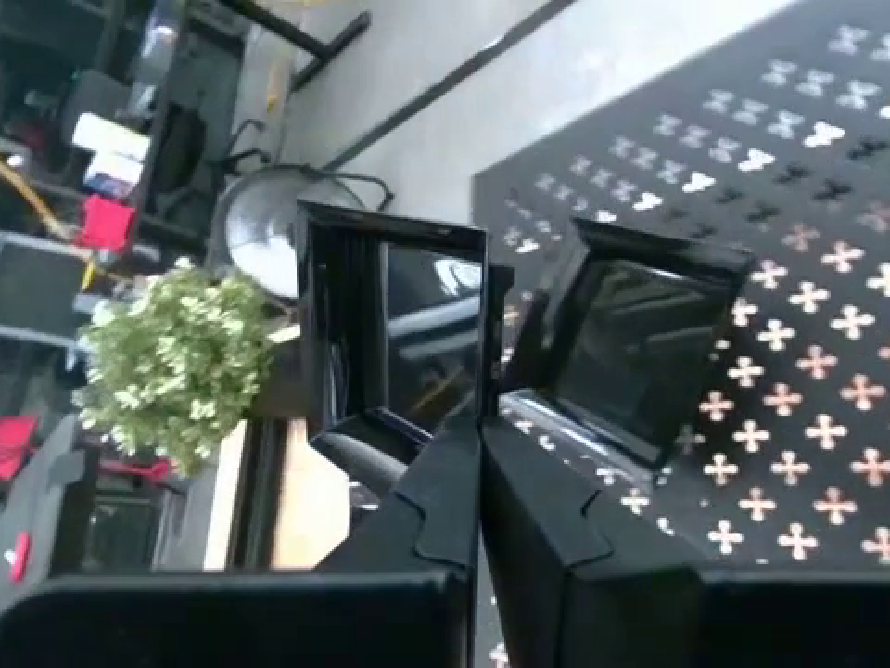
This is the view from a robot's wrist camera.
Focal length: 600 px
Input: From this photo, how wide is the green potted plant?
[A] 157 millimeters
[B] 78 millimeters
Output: A
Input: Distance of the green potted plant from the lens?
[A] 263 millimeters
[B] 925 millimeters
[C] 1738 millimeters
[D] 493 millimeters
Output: D
